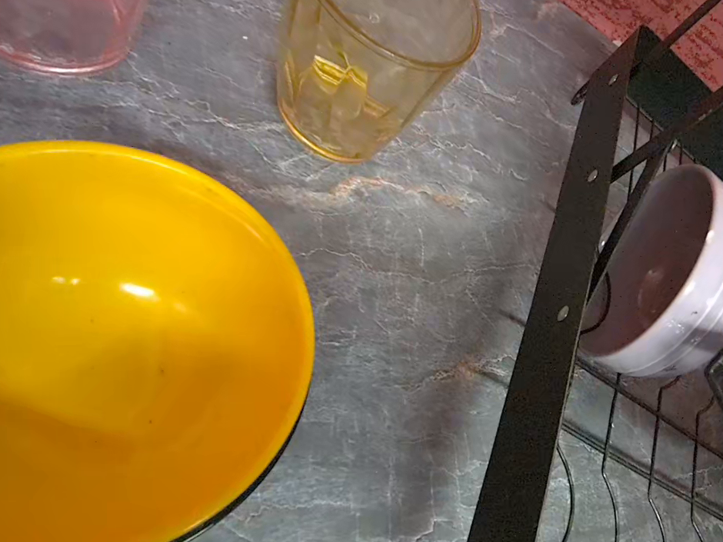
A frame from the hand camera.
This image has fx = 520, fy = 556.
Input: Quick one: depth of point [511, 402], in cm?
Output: 23.6 centimetres.
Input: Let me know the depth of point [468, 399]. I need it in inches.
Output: 10.6 inches.
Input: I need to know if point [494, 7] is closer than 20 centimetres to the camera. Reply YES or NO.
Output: NO.
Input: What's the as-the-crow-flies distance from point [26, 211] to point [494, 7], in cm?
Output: 34.4 centimetres.
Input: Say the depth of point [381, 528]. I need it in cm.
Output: 23.2 centimetres.
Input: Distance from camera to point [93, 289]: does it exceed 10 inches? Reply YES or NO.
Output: NO.
